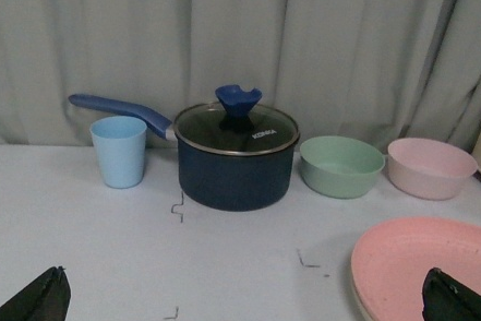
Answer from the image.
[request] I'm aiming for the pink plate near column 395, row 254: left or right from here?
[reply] Right.
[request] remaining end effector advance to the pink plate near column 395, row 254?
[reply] 296 millimetres.
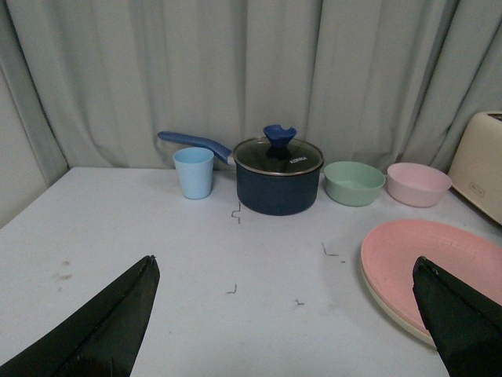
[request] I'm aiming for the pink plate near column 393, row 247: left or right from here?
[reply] Right.
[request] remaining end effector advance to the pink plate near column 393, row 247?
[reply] 296 millimetres.
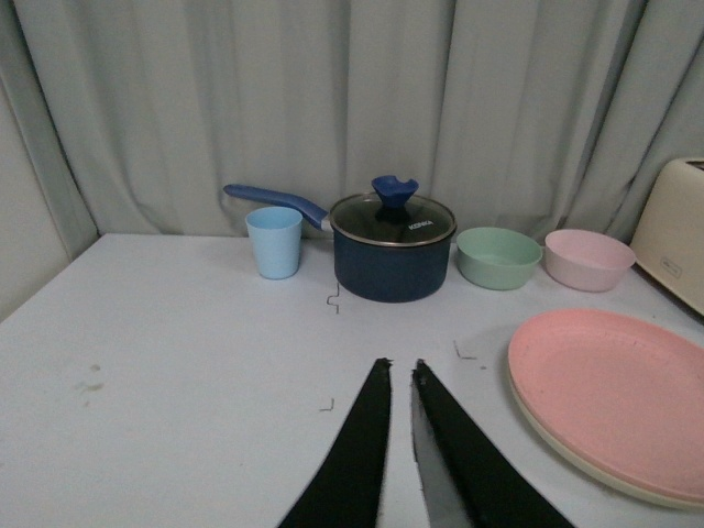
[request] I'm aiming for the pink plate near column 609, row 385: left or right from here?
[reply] Right.
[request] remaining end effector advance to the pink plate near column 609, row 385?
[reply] 244 millimetres.
